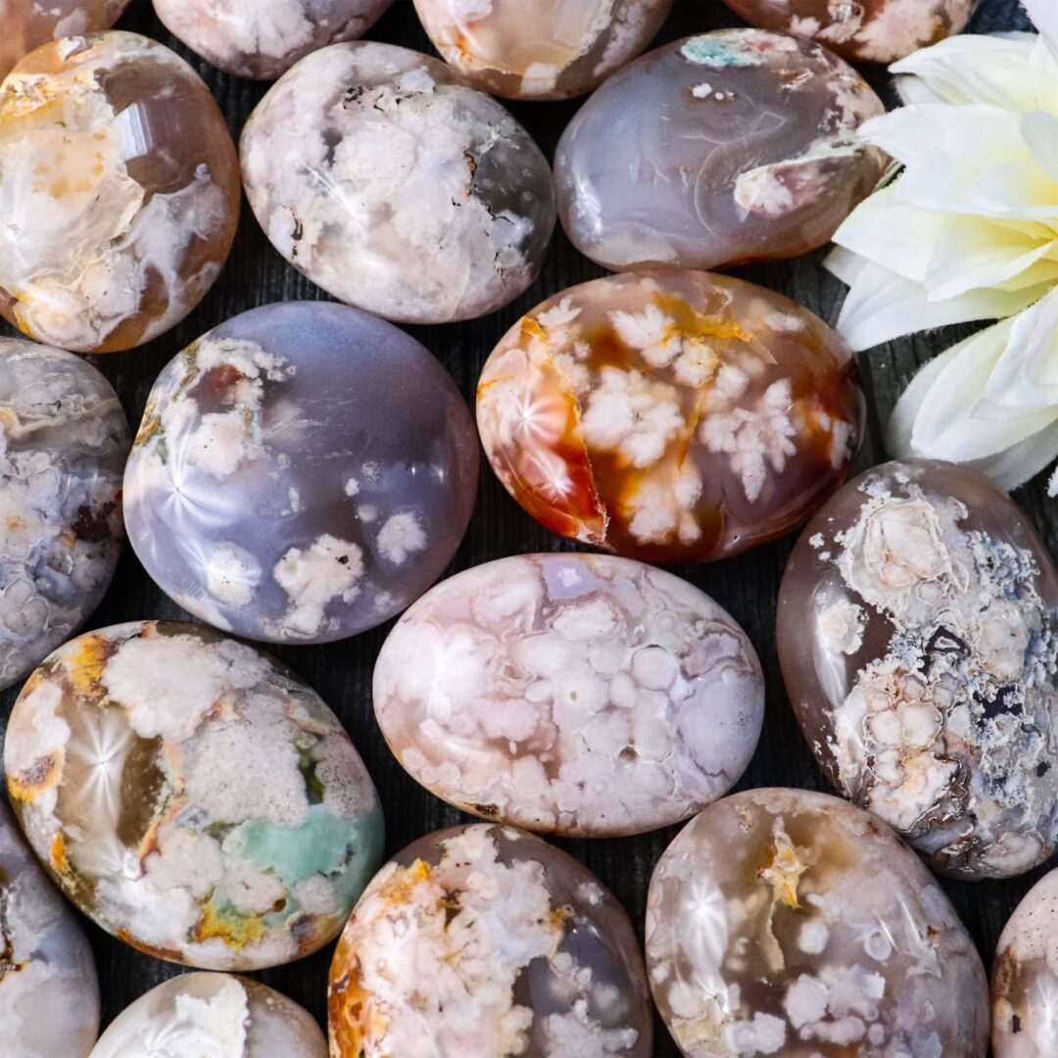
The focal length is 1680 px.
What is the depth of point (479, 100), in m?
0.288
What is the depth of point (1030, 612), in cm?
26.6
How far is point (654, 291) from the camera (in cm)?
27.7
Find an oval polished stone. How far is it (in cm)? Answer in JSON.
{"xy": [571, 695], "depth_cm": 26.1}
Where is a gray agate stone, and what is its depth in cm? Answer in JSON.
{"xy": [300, 473], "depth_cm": 26.8}
